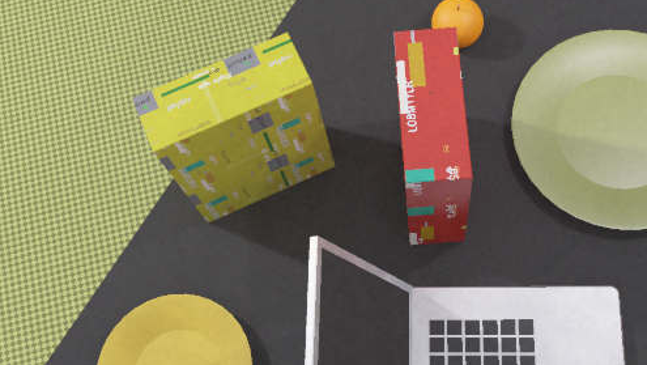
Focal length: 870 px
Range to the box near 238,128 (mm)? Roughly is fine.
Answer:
That's 843 millimetres.
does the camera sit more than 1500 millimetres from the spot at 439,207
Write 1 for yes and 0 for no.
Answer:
0
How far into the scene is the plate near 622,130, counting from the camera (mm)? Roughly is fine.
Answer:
About 991 millimetres from the camera.
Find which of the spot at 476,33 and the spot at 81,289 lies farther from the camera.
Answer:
I think the spot at 81,289.
